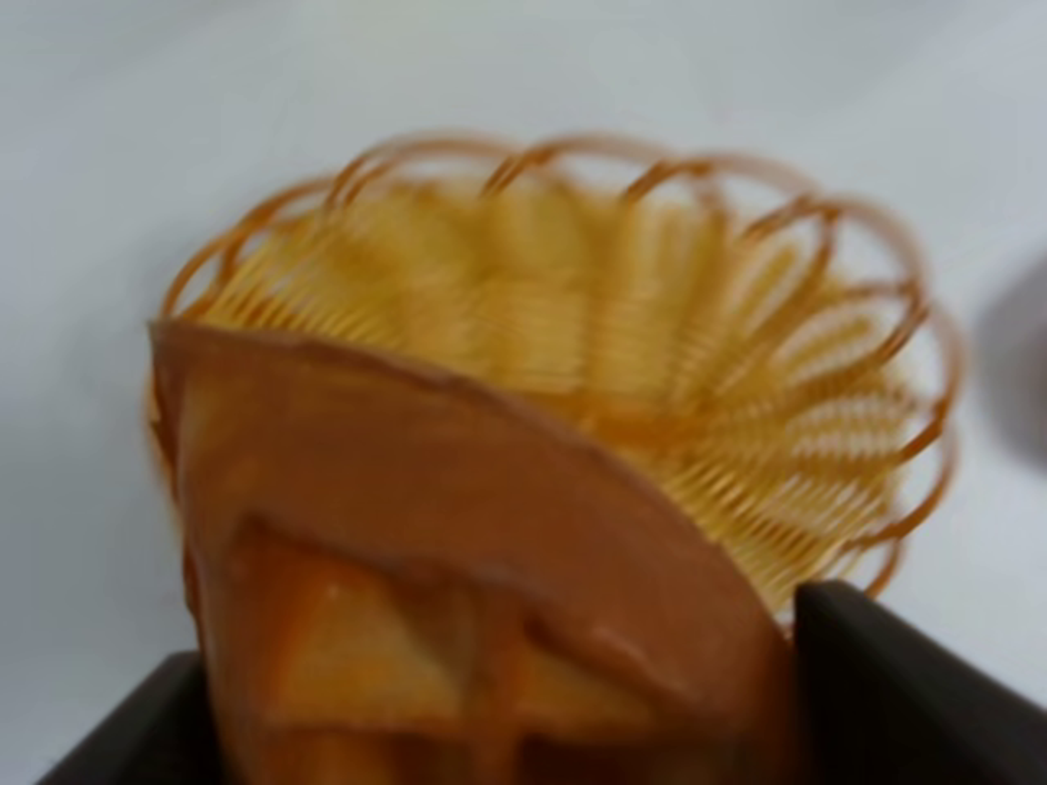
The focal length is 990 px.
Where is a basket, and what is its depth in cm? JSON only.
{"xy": [696, 326], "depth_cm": 25.4}
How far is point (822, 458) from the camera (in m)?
0.253
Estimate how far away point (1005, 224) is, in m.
0.259
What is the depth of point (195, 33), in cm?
24.1
